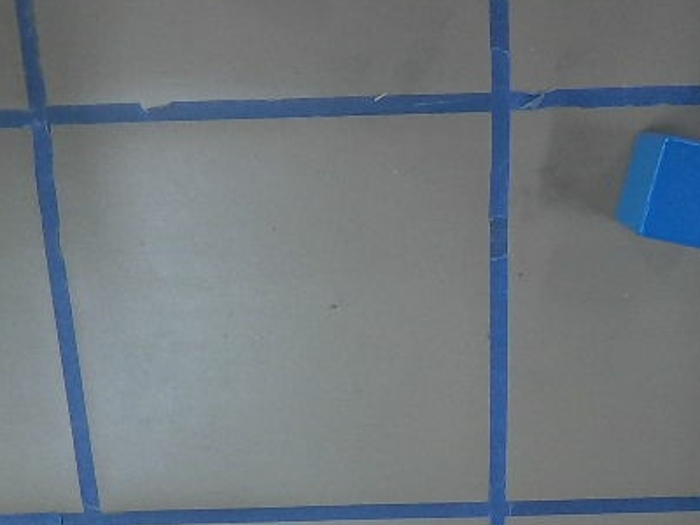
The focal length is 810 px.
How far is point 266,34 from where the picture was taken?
17.12 inches

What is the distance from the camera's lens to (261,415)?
47.8 centimetres

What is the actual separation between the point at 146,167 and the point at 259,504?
20.9cm

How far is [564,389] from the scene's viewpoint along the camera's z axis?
1.517 ft

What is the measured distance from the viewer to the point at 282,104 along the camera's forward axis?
1.449ft

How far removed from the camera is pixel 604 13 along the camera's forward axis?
16.57 inches

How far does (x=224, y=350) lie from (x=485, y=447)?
163mm

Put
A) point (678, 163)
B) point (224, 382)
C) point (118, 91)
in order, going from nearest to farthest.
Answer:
point (678, 163) → point (118, 91) → point (224, 382)

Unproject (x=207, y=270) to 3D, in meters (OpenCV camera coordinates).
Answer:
(-0.079, 0.005, 0.463)

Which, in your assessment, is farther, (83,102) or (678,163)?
(83,102)

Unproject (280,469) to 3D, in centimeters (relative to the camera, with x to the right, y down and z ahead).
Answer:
(-4.1, 12.4, 48.4)

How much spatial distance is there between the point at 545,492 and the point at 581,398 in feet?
0.209

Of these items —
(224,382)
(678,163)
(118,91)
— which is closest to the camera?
(678,163)

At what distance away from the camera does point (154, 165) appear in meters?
0.453

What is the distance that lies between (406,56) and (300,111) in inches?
2.48

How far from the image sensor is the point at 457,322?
0.459 metres

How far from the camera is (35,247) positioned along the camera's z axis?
0.466m

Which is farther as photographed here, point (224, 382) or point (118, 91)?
point (224, 382)

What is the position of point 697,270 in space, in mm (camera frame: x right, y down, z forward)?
(194, 4, 443)

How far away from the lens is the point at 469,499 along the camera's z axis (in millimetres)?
480

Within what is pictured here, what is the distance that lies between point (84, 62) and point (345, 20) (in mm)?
138

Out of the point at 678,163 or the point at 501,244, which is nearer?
the point at 678,163

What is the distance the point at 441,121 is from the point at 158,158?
0.154 metres
